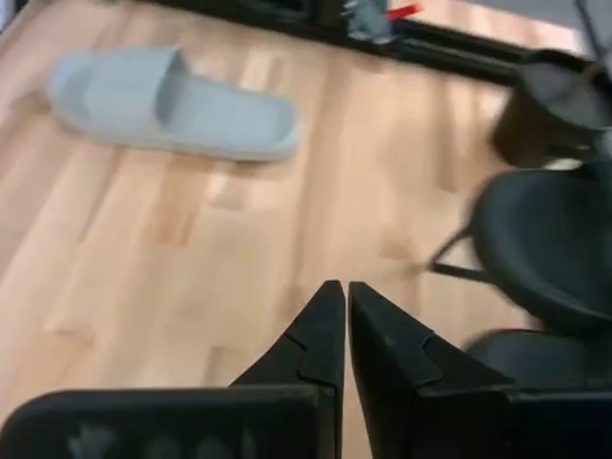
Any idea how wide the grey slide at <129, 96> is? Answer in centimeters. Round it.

roughly 10cm

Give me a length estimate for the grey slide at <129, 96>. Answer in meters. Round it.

0.25m, roughly.

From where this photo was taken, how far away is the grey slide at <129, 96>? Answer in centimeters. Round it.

38cm or so.

